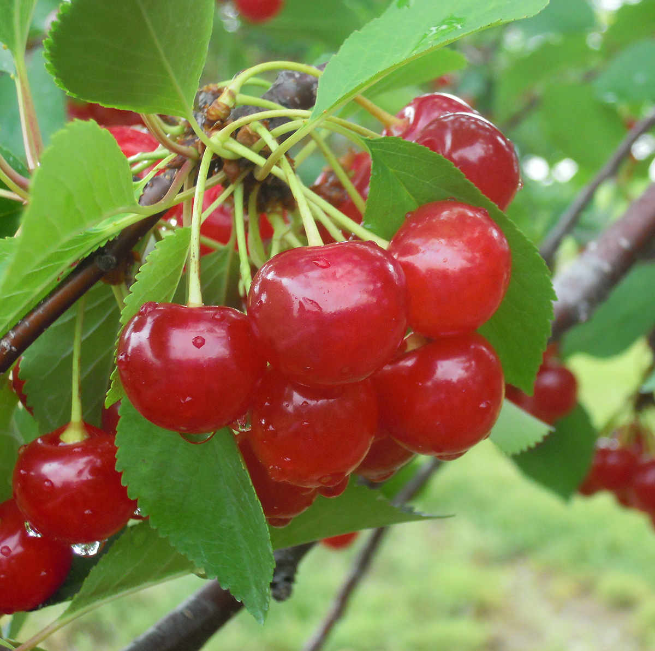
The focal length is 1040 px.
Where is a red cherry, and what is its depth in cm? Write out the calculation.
Location: (328, 311)
Edges: (252, 324), (405, 298)
Span in pixels = sqrt((405 - 252)**2 + (324 - 298)**2) = 155 px
Physical span ~ 1.9 cm
Depth = focal length * physical span / span in pixels = 1040 * 1.9 / 155 = 12.7 cm
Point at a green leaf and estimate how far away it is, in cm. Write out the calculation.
Location: (529, 271)
Edges: (380, 139), (545, 346)
Span in pixels = sqrt((545 - 380)**2 + (346 - 139)**2) = 265 px
Physical span ~ 3.8 cm
Depth = focal length * physical span / span in pixels = 1040 * 3.8 / 265 = 14.9 cm
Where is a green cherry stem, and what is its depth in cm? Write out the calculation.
Location: (196, 233)
Edges: (191, 306), (206, 149)
Span in pixels = sqrt((206 - 191)**2 + (306 - 149)**2) = 158 px
Physical span ~ 2.1 cm
Depth = focal length * physical span / span in pixels = 1040 * 2.1 / 158 = 13.8 cm
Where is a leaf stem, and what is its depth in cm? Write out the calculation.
Location: (27, 113)
Edges: (17, 51), (35, 168)
Span in pixels = sqrt((35 - 17)**2 + (168 - 51)**2) = 118 px
Physical span ~ 1.8 cm
Depth = focal length * physical span / span in pixels = 1040 * 1.8 / 118 = 15.9 cm
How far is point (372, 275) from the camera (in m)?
0.128
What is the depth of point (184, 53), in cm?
14.0
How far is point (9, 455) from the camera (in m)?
0.164
